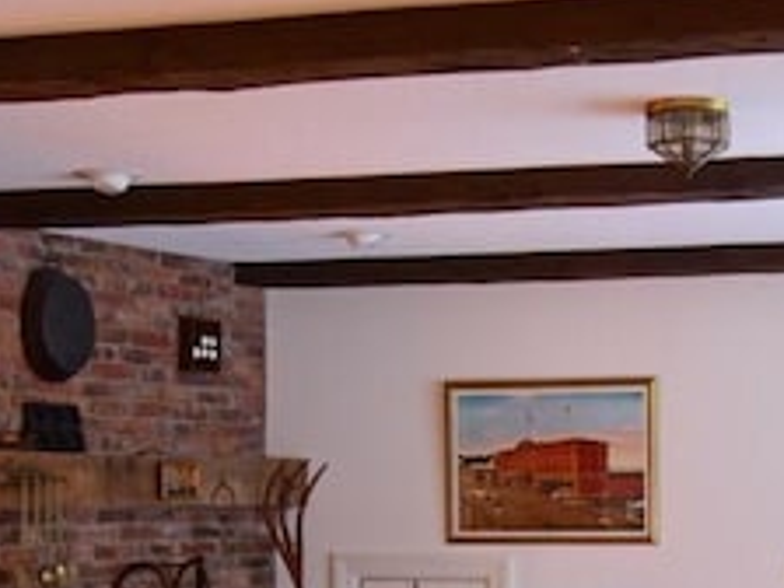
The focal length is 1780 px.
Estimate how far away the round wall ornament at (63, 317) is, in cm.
607.4
